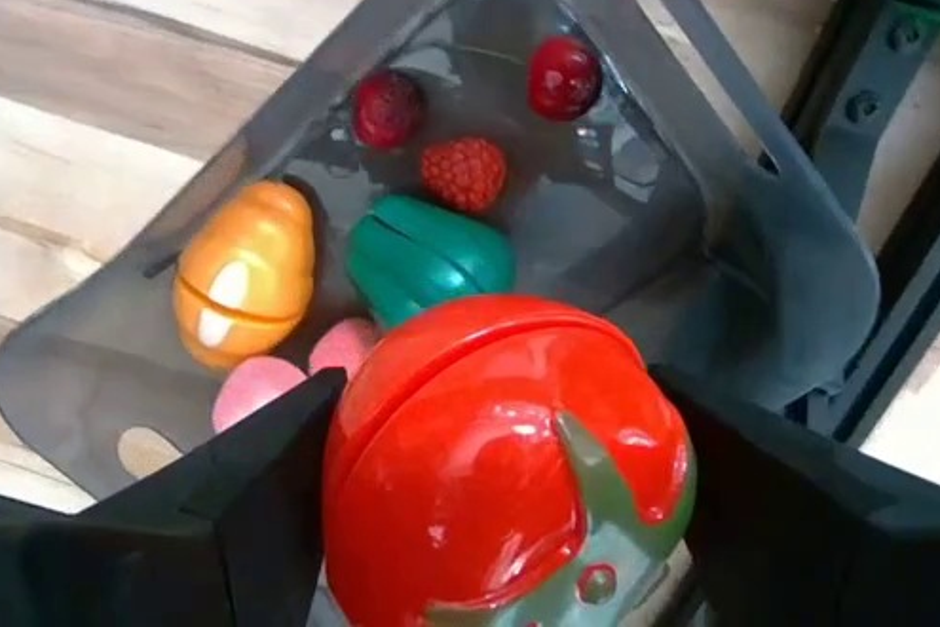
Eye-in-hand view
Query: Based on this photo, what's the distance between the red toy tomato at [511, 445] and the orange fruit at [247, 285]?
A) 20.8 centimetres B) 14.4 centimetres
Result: B
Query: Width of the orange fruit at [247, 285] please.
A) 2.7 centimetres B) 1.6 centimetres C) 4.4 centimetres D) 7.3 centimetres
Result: C
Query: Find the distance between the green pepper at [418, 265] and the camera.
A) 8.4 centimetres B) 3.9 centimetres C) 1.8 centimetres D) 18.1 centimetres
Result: D
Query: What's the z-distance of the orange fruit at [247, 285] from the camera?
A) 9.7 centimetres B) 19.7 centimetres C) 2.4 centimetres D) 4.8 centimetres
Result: B
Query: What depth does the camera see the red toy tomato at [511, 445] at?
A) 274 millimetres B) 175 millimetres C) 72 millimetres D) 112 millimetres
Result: C
